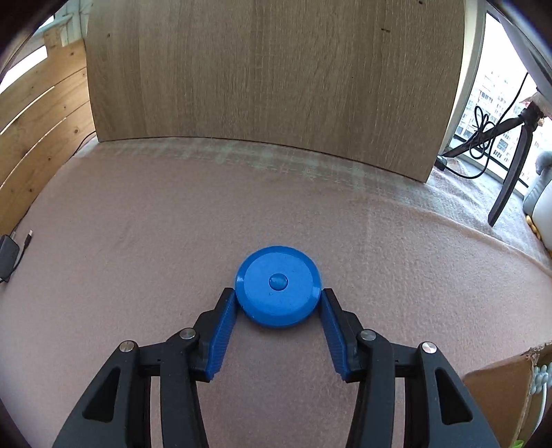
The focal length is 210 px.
the wooden board seen at (355, 80)-the round blue disc closer to camera:
the round blue disc
breadth of the round blue disc:
5 cm
distance from the round blue disc seen at (278, 285) to the wooden board seen at (355, 80):
19 cm
